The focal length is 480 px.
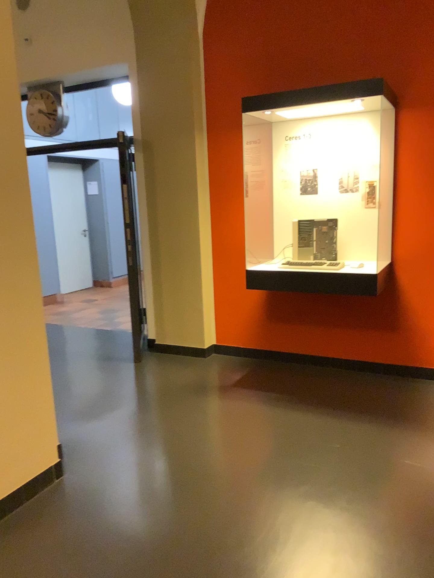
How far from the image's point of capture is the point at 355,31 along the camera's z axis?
3.44 metres

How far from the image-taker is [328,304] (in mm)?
3902

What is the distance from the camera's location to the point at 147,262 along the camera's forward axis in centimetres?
448

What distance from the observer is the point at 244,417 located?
3109mm

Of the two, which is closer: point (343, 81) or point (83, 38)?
point (343, 81)

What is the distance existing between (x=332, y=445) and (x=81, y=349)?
9.08 feet

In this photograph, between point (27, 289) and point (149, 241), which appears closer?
point (27, 289)

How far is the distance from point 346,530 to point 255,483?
0.51 metres

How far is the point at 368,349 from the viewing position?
12.5ft

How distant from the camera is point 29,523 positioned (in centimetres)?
215

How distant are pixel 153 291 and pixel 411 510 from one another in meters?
2.94

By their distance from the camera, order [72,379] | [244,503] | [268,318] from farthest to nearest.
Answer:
[268,318] > [72,379] > [244,503]

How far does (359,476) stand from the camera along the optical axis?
2.40 meters

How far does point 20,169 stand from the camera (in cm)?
227

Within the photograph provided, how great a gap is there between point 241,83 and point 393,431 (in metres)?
2.82

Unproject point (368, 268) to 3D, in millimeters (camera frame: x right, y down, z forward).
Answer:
(1024, -94, 3238)

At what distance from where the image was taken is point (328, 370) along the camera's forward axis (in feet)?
12.6

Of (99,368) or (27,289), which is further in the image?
(99,368)

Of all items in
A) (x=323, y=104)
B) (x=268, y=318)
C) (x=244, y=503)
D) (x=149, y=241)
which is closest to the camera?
(x=244, y=503)

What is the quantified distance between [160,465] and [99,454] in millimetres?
385

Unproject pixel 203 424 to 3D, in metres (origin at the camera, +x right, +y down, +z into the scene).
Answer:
(-0.08, 0.90, 3.05)

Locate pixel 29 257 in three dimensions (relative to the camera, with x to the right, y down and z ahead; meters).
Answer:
(-0.89, -0.12, 2.30)

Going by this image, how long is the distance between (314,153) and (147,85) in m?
1.59
